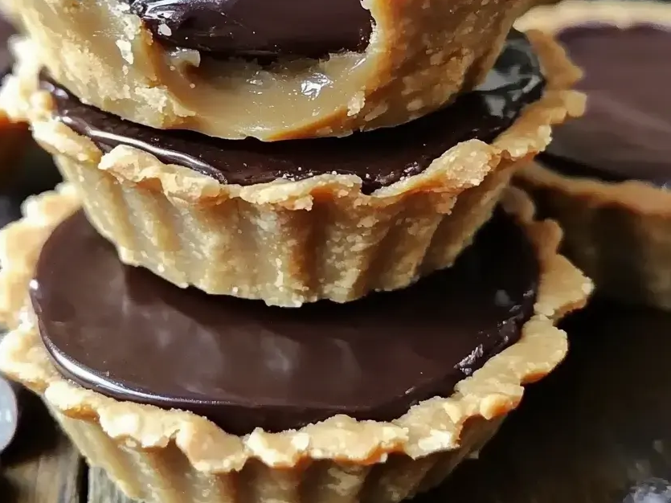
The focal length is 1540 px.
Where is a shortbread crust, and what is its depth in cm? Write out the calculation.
Pixel: (287, 457)
Opposite edges: (3, 370), (513, 407)
Span in the image = √((513 − 3)² + (407 − 370)²) = 511 px
Real span ≈ 6.1 cm
Distance from the camera = focal length × real span / span in the image = 1540 × 6.1 / 511 = 18.4 cm
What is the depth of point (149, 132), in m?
0.18
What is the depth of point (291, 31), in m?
0.17
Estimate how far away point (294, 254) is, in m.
0.18
